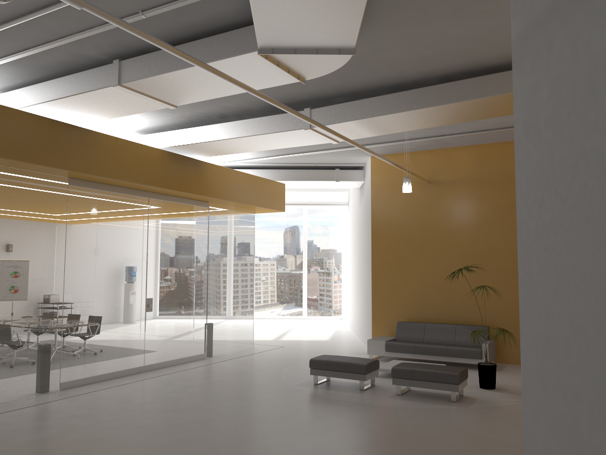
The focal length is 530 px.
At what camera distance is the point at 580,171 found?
3158mm

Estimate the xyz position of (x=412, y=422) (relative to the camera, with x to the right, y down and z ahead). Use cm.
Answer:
(134, 238, 643)

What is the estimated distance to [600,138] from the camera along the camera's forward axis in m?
2.95

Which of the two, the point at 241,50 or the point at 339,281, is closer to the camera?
the point at 241,50

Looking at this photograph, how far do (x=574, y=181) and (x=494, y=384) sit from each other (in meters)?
5.88

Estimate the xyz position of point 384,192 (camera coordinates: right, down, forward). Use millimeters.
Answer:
(1870, -796, 12064)

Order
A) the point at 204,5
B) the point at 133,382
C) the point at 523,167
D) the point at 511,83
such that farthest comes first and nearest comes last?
the point at 133,382
the point at 511,83
the point at 204,5
the point at 523,167

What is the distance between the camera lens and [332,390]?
8.10 metres

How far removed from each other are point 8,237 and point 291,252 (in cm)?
1331

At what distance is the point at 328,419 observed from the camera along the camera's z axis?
6546mm

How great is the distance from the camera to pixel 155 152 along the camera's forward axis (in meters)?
9.29

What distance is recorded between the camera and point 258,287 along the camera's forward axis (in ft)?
65.8

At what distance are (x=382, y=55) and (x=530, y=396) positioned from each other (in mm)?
4377

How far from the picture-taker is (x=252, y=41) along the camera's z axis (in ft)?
18.1

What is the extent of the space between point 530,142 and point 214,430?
180 inches

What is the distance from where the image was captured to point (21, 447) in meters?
5.47

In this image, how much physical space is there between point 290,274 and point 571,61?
17.2 meters

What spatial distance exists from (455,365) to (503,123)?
4697mm

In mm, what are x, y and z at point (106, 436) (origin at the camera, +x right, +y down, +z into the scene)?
(-2182, 2314, 5852)

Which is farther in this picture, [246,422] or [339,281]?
[339,281]

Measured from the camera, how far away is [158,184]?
9322 mm

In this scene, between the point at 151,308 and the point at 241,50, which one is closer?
the point at 241,50

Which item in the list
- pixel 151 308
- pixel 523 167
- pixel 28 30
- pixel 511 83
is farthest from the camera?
pixel 151 308
